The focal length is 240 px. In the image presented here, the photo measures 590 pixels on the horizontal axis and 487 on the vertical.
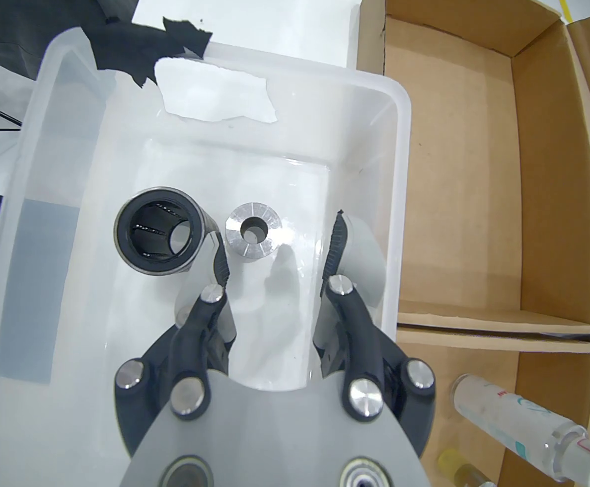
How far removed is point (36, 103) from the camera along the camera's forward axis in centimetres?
10.0

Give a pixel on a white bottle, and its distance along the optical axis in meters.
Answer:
(513, 427), 0.161 meters

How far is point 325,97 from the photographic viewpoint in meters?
0.139

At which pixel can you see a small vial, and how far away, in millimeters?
(464, 468), 200 millimeters

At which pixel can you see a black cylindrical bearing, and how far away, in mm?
(159,236), 172 mm

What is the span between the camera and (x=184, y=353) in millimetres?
68

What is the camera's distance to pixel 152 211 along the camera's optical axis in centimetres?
14.5

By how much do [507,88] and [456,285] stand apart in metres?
0.246

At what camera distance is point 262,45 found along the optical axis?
221 millimetres

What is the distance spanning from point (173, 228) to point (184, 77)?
0.368ft

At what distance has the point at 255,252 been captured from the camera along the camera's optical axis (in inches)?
6.21

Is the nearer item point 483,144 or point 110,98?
point 110,98

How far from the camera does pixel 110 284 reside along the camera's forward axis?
0.188 metres

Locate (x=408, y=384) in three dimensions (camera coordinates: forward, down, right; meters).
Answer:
(0.068, 0.040, 0.032)

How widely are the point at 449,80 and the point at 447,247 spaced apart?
185mm

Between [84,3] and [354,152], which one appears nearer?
[354,152]

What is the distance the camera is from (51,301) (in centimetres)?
17.8

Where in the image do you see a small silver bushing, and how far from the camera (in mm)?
(252, 230), 177 mm

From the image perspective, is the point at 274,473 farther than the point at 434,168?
No

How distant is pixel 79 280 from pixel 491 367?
0.387 m

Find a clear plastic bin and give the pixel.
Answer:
[401, 177]

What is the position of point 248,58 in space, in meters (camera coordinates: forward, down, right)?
(0.117, -0.097, -0.025)
